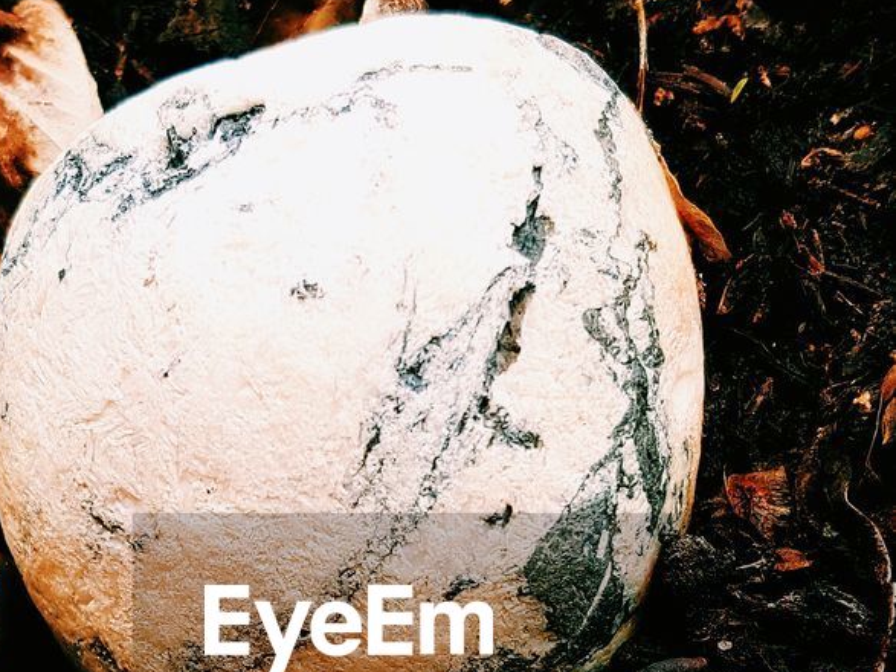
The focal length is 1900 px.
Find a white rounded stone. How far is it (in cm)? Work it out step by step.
Pixel: (345, 378)
Opposite edges: (83, 666), (609, 84)
Size in the image = sqrt((609 - 83)^2 + (666 - 84)^2) = 784 px
Real size: about 7.4 cm
Distance = focal length * real size / size in the image = 1900 * 7.4 / 784 = 17.9 cm
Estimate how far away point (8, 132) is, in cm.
23.1
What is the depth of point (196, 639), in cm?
18.4
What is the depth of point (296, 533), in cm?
17.6
